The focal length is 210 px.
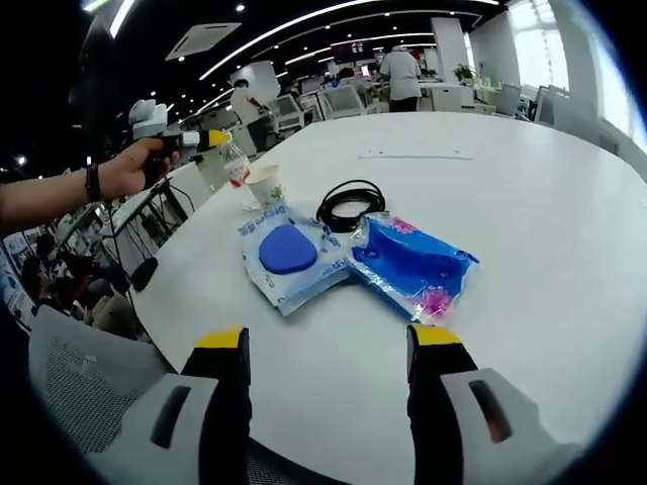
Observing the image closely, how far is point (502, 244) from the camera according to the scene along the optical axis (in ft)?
0.678

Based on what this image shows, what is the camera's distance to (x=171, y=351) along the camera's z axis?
21.5cm

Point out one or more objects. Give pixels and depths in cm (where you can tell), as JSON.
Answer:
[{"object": "blue pack", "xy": [412, 263], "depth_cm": 20.4}, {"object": "bottle", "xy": [235, 167], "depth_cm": 37.2}, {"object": "grey mesh chair", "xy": [71, 384]}, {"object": "white table", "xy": [526, 202]}, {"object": "black cable coil", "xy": [351, 207]}]

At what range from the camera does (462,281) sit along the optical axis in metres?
0.166

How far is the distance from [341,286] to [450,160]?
38.2cm

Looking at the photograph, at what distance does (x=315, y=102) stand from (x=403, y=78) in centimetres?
162.6

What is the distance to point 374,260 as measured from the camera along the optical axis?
9.10 inches

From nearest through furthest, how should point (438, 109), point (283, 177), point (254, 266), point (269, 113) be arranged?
point (254, 266) → point (283, 177) → point (438, 109) → point (269, 113)

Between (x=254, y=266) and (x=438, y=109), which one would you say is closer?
(x=254, y=266)

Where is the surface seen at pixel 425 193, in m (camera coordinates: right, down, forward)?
(0.166, -0.078, 0.329)

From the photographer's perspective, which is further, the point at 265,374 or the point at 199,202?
the point at 199,202

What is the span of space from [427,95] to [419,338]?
327.6cm

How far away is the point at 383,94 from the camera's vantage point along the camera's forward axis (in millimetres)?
2126

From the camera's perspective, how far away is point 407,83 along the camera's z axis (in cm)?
185.0

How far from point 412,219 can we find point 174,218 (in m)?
2.320

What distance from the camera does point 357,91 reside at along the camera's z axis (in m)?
1.946

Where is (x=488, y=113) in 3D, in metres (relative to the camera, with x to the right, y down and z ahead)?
(2.130, -1.656, 1.829)

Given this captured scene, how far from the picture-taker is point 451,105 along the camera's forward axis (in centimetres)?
210.2
